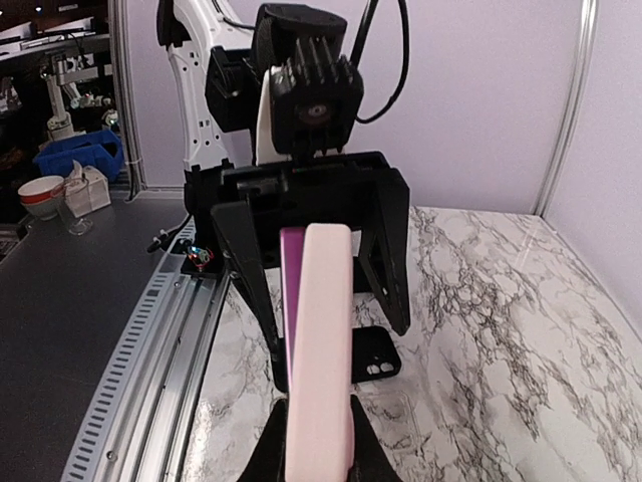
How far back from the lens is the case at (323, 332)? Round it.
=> 0.07 m
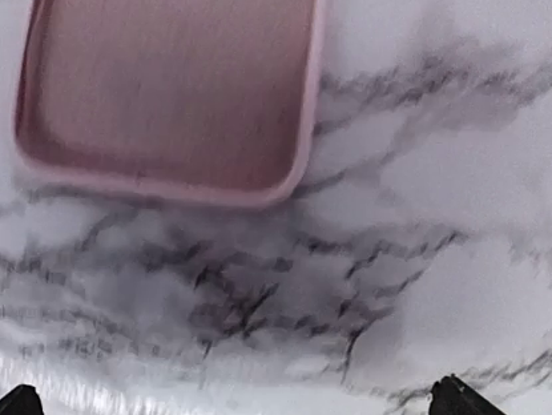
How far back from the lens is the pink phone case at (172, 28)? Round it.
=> 0.11 m
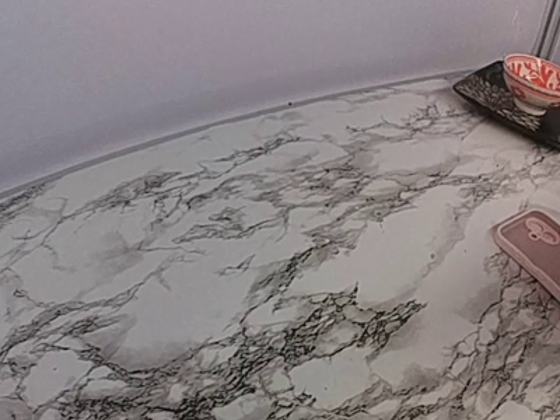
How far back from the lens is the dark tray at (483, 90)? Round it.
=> 0.63 m
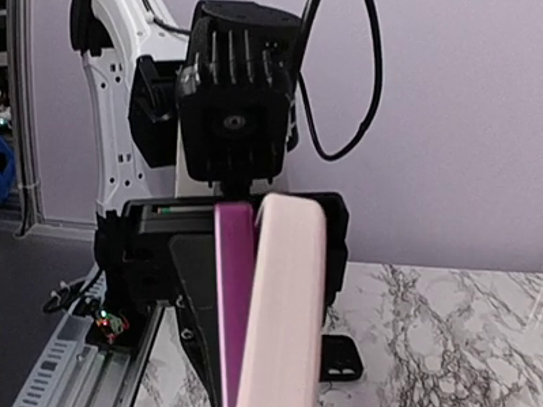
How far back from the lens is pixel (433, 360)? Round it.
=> 0.57 m
